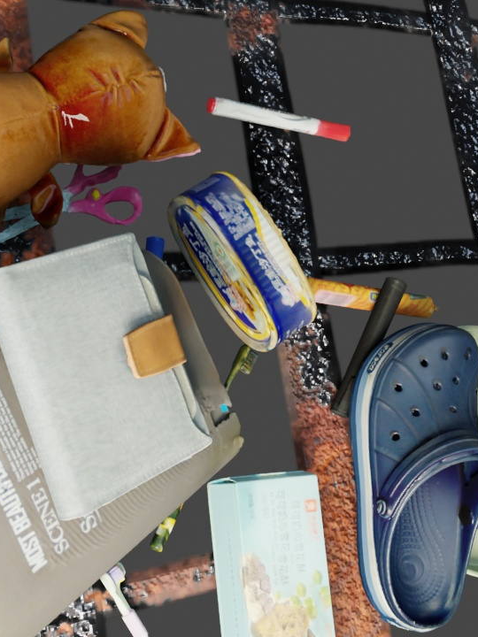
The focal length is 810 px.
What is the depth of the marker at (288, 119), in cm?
74.3
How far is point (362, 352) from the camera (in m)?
0.701
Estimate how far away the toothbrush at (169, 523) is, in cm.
65.3
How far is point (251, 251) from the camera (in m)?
0.639
